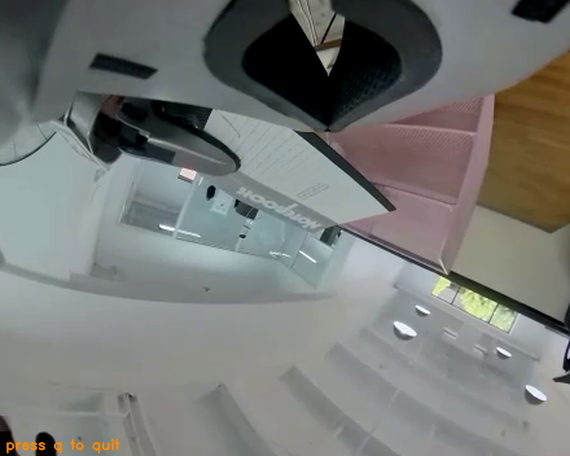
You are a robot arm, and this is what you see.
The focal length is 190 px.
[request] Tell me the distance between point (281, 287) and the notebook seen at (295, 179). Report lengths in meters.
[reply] 4.28 meters.
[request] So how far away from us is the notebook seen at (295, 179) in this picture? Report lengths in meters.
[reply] 0.18 meters.
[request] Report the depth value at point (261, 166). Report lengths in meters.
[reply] 0.17 meters.
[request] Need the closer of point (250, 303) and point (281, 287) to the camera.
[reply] Point (250, 303).
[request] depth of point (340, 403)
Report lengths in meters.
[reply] 2.45 meters.
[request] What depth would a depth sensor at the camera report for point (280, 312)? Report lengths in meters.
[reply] 2.46 meters.
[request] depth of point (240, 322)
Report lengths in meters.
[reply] 2.09 meters.
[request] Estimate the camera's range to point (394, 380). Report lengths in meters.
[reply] 2.96 meters.
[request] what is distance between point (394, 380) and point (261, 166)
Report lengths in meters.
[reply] 4.75 meters.
